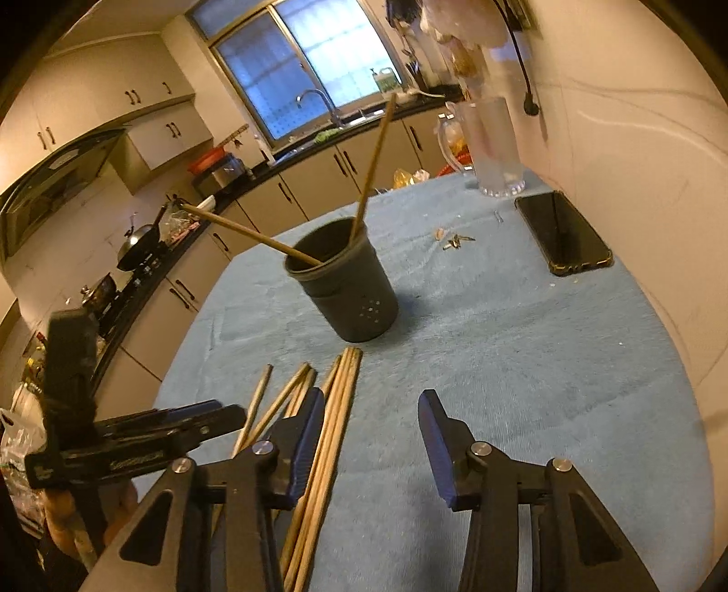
Query: In terms of depth, which comes first from the camera: point (477, 199) or point (573, 398)?
Result: point (573, 398)
Query: Camera-to-point (570, 330) range? No need to be exact.
Result: approx. 19 cm
Query: What's nearer the camera in this picture, point (289, 428) or point (539, 126)?
Result: point (289, 428)
